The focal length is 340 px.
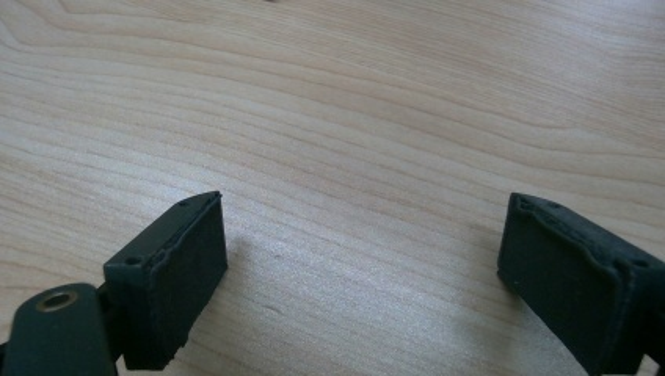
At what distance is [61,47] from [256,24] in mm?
84

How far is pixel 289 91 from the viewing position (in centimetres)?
13.3

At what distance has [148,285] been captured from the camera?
56mm

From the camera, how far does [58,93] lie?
0.134 meters

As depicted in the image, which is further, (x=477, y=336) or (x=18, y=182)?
(x=18, y=182)

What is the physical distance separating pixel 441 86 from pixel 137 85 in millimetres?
121

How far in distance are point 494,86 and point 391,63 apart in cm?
4.1

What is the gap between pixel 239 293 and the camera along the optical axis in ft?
0.320

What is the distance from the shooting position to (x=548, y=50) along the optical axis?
141mm

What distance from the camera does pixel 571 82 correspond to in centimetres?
13.3

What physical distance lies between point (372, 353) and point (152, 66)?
13.6 centimetres

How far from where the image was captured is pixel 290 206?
0.110 metres

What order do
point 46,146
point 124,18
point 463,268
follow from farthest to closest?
1. point 124,18
2. point 46,146
3. point 463,268

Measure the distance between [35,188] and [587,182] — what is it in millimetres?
185

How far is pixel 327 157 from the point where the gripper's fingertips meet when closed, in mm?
21

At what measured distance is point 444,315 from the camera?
94mm

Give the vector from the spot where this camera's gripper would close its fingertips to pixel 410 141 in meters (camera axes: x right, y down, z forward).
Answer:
(0.019, -0.023, 0.009)

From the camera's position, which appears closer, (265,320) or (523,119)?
(265,320)

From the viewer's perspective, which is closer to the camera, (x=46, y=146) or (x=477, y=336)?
(x=477, y=336)

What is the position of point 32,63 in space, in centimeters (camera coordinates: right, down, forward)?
(-12.5, -5.2, 14.2)

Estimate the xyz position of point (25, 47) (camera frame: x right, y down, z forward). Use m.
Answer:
(-0.132, -0.060, 0.146)

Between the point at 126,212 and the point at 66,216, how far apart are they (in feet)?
0.063

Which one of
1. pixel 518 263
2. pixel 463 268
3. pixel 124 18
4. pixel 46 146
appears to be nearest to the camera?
pixel 518 263

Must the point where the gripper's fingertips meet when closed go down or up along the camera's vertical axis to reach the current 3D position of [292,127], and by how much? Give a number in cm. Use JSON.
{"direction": "up", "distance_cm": 2.8}

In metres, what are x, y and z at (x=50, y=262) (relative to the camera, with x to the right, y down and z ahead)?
(-0.085, 0.023, 0.102)

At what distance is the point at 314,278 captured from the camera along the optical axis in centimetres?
10.0

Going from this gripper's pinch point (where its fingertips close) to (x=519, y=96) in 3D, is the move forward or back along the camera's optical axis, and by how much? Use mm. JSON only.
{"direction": "forward", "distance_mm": 18}
